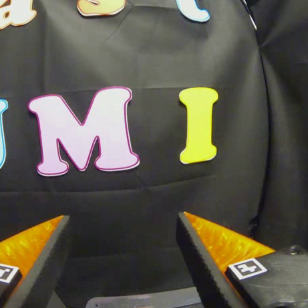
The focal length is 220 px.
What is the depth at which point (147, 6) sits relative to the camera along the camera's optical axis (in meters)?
0.658

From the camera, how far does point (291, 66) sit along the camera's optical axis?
679 millimetres

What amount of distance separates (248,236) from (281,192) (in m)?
0.295

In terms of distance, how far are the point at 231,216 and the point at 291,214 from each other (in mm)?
272

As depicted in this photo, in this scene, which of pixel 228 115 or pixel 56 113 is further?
pixel 228 115

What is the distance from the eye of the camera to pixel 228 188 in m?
0.850

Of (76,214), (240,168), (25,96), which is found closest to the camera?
(25,96)

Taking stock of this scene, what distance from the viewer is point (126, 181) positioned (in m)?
0.748

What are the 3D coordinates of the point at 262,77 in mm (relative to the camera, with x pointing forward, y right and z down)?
(808, 483, -357)

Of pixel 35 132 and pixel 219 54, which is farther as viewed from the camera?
pixel 219 54

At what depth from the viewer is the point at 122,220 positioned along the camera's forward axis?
76.7 cm

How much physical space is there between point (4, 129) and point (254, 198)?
3.442ft

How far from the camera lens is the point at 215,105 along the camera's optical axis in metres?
0.782

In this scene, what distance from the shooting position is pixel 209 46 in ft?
2.427

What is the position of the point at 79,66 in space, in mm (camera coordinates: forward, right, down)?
(646, -245, -331)

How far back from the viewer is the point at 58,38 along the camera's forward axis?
607 millimetres

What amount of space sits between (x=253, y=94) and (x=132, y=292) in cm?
112.6
